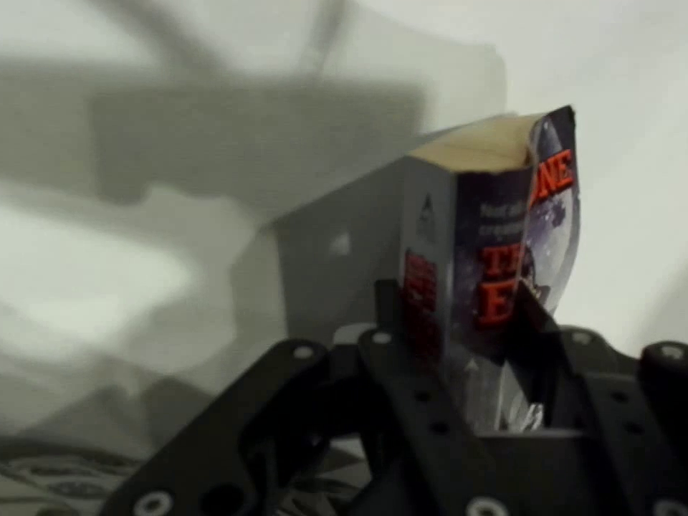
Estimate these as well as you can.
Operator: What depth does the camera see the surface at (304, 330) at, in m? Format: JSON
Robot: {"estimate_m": 0.213}
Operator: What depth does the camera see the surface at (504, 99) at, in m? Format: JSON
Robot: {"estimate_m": 0.223}
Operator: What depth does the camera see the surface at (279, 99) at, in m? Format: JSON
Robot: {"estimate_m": 0.181}
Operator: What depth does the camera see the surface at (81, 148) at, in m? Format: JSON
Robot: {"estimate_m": 0.159}
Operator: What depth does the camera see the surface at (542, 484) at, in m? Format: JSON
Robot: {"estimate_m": 0.084}
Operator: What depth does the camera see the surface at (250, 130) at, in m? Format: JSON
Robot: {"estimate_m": 0.180}
